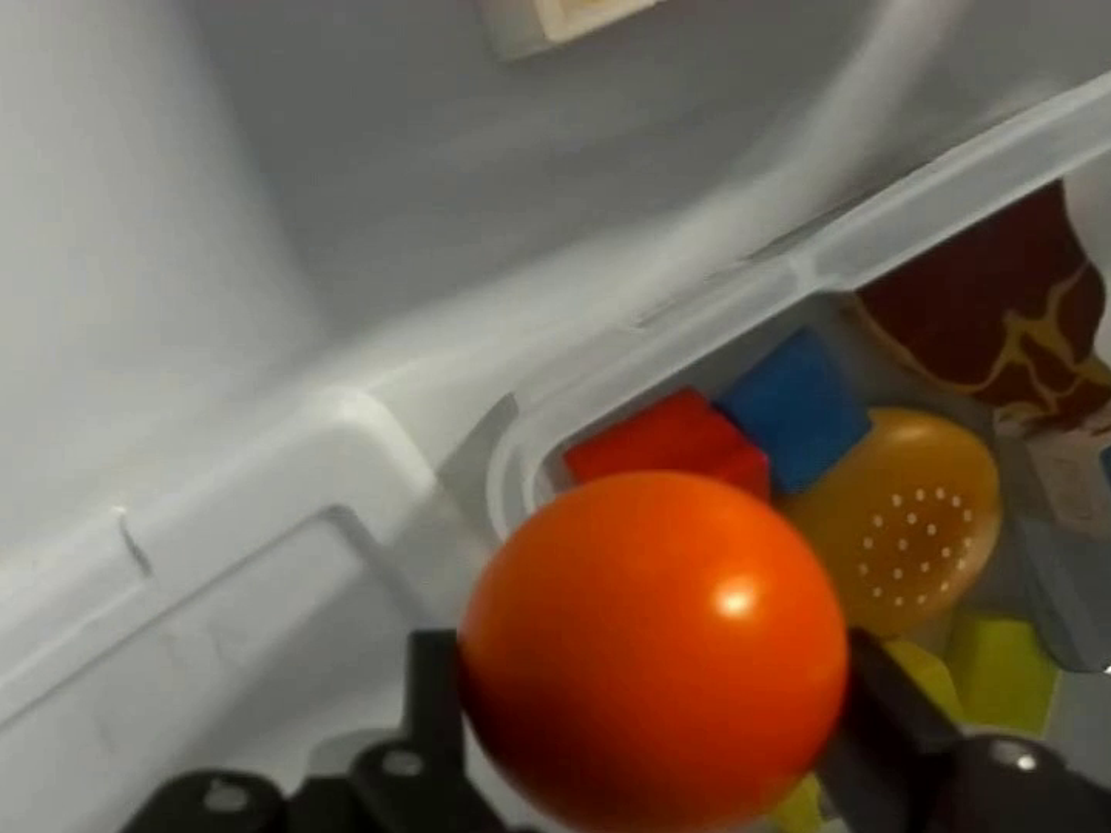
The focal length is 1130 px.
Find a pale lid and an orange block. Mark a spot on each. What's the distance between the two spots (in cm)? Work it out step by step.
Pale lid: pixel (64, 755), depth ≈ 31.4 cm
Orange block: pixel (656, 681), depth ≈ 13.9 cm
Offset in the image plane ≈ 13.6 cm
Depth offset = 31.4 - 13.9 = 17.5 cm
Straight-line distance = sqrt(offset in the image plane^2 + depth offset^2) = sqrt(13.6^2 + 17.5^2) = 22.2 cm
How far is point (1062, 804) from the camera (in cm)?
11.5
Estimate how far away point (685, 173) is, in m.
0.290
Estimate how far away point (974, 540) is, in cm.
31.7
